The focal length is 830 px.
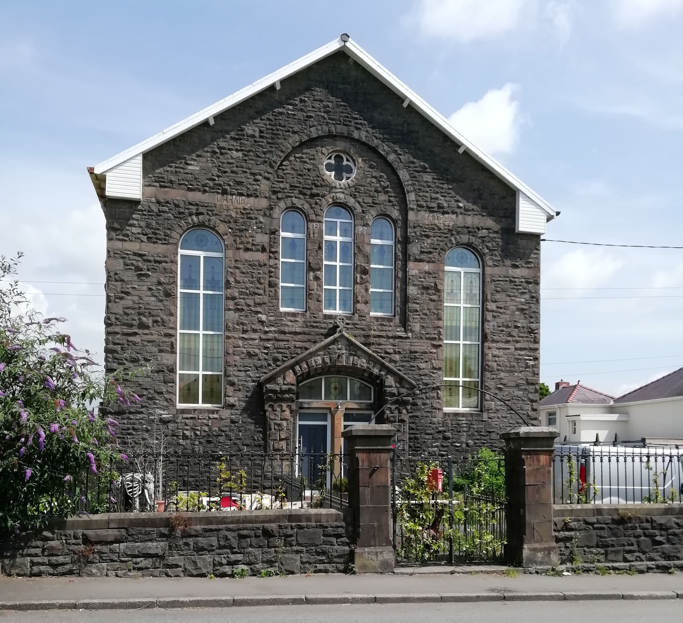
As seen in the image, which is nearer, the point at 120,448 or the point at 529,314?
the point at 120,448

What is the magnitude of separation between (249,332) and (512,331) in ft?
23.5

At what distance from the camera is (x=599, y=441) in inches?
820

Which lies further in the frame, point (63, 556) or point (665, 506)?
point (665, 506)

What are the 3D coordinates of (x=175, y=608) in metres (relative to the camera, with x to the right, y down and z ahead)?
(-2.03, 3.62, 10.10)

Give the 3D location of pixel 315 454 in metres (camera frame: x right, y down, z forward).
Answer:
(-0.37, 2.06, 11.95)

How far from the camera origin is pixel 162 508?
50.2 ft

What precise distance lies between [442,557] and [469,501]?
0.98 meters

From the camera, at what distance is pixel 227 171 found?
20.8 metres

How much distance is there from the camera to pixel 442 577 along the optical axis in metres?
11.8

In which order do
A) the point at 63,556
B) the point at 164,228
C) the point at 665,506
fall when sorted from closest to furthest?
the point at 63,556 < the point at 665,506 < the point at 164,228

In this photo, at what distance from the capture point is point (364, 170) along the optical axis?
21797mm

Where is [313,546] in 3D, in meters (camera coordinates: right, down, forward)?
(-0.40, 3.34, 11.73)

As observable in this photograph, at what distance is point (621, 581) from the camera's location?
39.5 feet

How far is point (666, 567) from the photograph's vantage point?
12883 millimetres

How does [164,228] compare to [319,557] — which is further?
[164,228]

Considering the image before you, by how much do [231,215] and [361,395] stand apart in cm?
568

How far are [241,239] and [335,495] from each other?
358 inches

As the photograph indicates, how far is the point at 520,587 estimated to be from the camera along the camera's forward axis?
11297mm

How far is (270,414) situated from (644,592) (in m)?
10.8

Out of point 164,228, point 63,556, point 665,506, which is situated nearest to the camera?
point 63,556

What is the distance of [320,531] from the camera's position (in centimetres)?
1177

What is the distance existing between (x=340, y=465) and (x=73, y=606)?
441 cm
